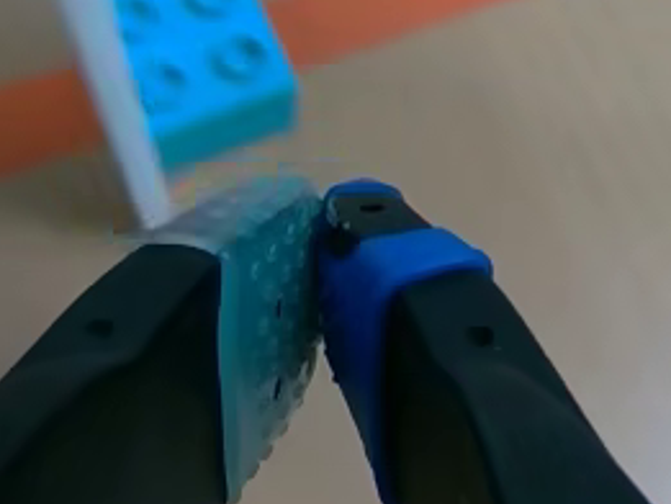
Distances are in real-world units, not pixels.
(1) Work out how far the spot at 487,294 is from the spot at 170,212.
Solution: About 0.121 m.
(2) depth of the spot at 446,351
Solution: About 0.091 m.
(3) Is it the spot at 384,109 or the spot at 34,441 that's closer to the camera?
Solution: The spot at 34,441.
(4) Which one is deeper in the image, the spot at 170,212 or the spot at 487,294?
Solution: The spot at 170,212.
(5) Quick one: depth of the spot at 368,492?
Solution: About 0.194 m.
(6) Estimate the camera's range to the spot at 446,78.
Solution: About 0.223 m.
